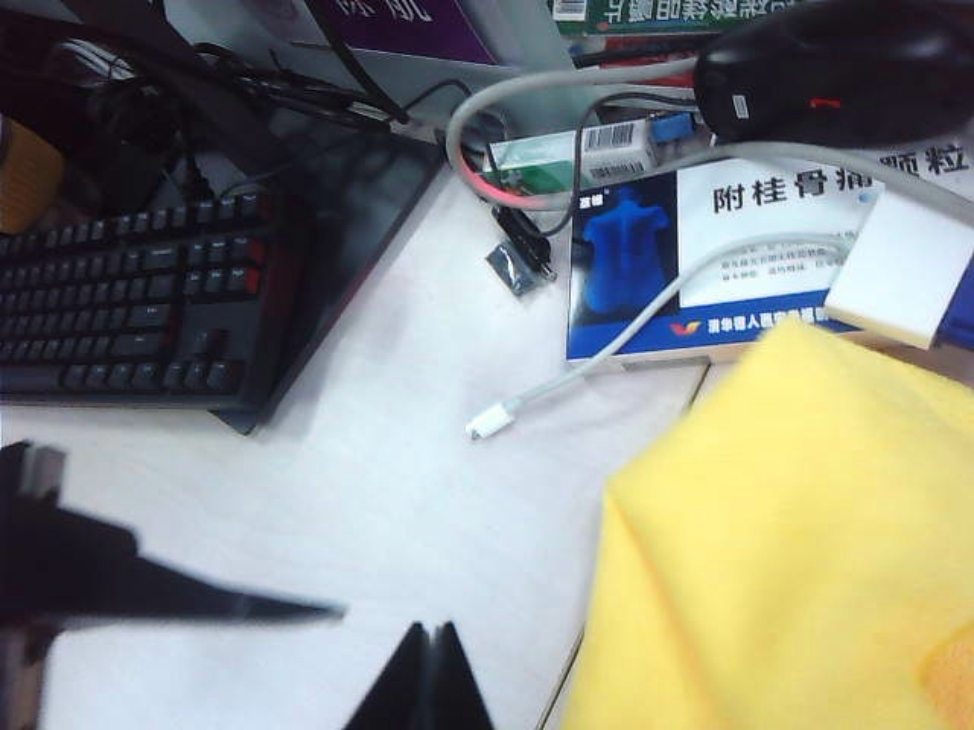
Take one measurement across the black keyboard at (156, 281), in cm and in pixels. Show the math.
Real span ~ 13.1 cm
Edge pixels: (156, 210), (156, 405)
Span in pixels = 405 - 210 = 195 px
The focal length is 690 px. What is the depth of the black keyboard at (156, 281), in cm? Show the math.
Depth = focal length * real span / span in pixels = 690 * 13.1 / 195 = 46.4 cm
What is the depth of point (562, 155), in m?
0.369
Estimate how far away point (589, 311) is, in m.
0.333
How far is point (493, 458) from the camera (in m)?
0.351
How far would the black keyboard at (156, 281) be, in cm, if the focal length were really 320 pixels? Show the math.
Depth = focal length * real span / span in pixels = 320 * 13.1 / 195 = 21.5 cm
